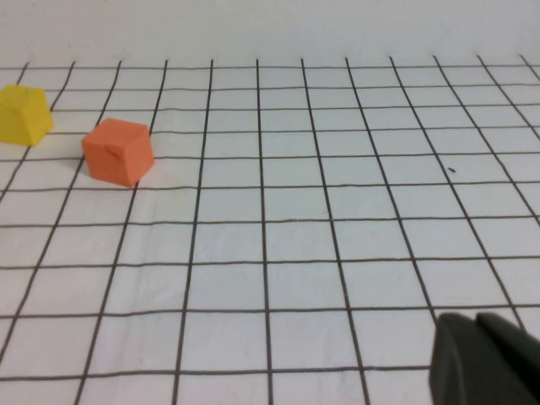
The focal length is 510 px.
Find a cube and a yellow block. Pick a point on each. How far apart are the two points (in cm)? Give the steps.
Cube: pixel (119, 152), depth ≈ 31.7 cm
Yellow block: pixel (21, 114), depth ≈ 34.7 cm
Offset in the image plane ≈ 8.0 cm
Depth offset = 34.7 − 31.7 = 3.0 cm
Distance = √(offset in the image plane² + depth offset²) = √(8.0² + 3.0²) = 8.5 cm
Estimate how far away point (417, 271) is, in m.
0.285
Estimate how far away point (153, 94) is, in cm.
41.3
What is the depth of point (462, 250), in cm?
29.8
